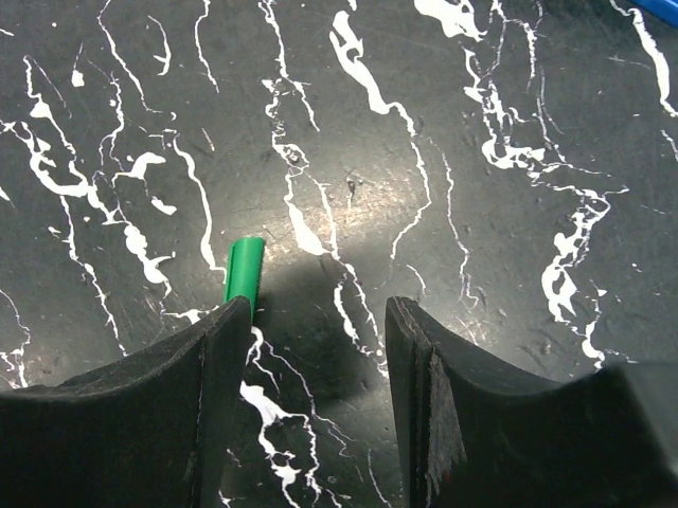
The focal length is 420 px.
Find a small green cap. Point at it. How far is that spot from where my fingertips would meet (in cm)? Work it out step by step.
Where the fingertips would meet: at (317, 304), depth ≈ 14.9 cm
Small green cap: at (244, 273), depth ≈ 17.7 cm
Ahead = object depth - fingertip depth = 17.7 - 14.9 = 2.8 cm
Right of the fingertips ≈ -3.3 cm
Down from the fingertips ≈ -1.0 cm
Distance = sqrt(ahead^2 + right^2 + down^2) = sqrt(2.8^2 + (-3.3)^2 + (-1.0)^2) = 4.4 cm
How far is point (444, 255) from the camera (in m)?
0.196
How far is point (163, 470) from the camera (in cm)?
7.1
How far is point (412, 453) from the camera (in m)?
0.102
